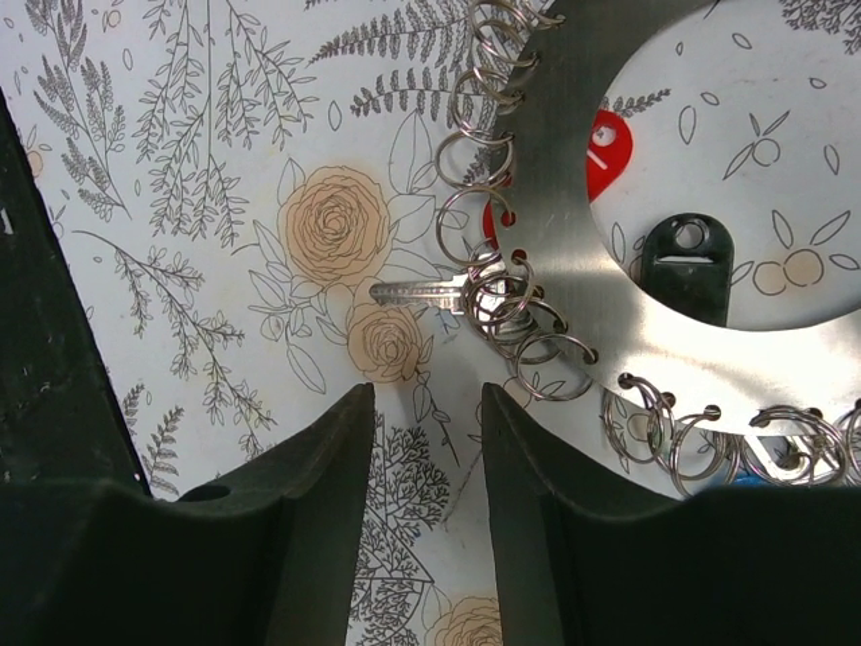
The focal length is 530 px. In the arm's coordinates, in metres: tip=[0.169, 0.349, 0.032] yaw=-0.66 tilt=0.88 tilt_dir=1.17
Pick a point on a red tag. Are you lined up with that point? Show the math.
Red tag: pixel (611, 144)
Spot straight below the gripper: (443, 388)
Offset right in the picture: about 0.049 m
Offset up in the picture: about 0.070 m
Picture right, in the arm's axes = (cos(yaw), sin(yaw)) = (cos(-0.66), sin(-0.66)) = (0.790, -0.613)
Picture up, in the arm's axes = (-sin(yaw), cos(yaw)) = (0.613, 0.790)
Move = offset right * picture right + offset up * picture up = 0.049 * (0.790, -0.613) + 0.070 * (0.613, 0.790) = (0.082, 0.025) m
New position = tip + move = (0.169, 0.349) + (0.082, 0.025) = (0.251, 0.374) m
Distance to move = sqrt(0.082^2 + 0.025^2) = 0.086 m
Lined up (within 0.02 m)? 0.086 >= 0.02, so no
